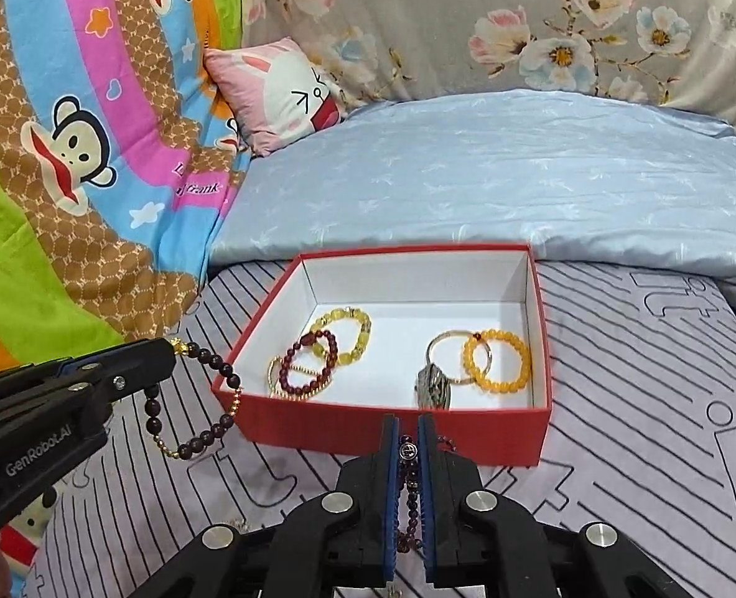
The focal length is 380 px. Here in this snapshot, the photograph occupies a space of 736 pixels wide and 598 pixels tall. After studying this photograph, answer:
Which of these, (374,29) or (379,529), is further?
(374,29)

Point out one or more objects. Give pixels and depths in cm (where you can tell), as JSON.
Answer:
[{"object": "striped grey sheet", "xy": [657, 412], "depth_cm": 22.2}, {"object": "purple bead strand", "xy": [408, 493]}]

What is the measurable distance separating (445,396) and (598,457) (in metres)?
0.123

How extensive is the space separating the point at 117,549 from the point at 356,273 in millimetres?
351

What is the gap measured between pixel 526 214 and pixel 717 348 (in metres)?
0.268

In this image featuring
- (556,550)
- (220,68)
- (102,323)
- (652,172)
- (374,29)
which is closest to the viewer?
(556,550)

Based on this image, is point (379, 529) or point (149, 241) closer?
point (379, 529)

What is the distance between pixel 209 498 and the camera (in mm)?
257

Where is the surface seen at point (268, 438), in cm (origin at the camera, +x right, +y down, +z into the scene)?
(-8.0, 10.6, 28.0)

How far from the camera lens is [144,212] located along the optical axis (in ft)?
1.813

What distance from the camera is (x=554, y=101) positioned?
873mm

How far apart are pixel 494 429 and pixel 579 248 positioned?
0.877 ft

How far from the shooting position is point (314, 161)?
29.85 inches

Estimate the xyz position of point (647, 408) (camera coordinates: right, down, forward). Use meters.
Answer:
(0.211, 0.080, 0.228)

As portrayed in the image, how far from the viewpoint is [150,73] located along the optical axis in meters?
0.609

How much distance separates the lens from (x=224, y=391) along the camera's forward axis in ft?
0.831

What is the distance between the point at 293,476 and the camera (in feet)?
0.858

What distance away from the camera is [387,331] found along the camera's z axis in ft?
1.203
